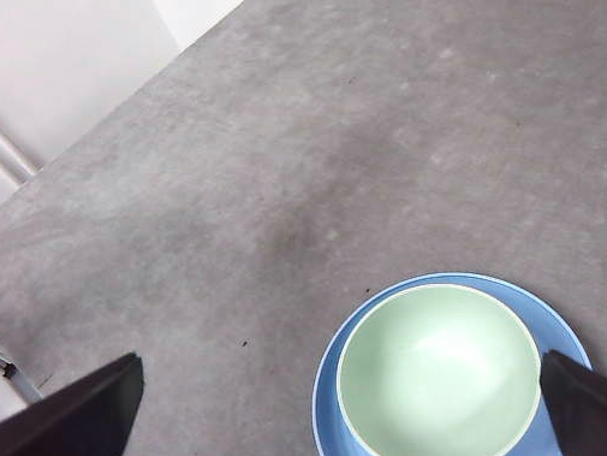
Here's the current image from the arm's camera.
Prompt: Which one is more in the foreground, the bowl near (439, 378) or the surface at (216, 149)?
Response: The bowl near (439, 378).

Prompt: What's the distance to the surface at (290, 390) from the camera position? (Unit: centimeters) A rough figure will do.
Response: About 45 centimeters.

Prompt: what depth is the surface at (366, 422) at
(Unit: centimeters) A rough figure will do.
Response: About 37 centimeters.

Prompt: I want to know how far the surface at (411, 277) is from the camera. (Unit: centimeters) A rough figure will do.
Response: About 48 centimeters.

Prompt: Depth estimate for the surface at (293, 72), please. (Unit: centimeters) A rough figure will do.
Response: About 75 centimeters.

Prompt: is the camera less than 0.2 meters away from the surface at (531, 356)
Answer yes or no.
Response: No.

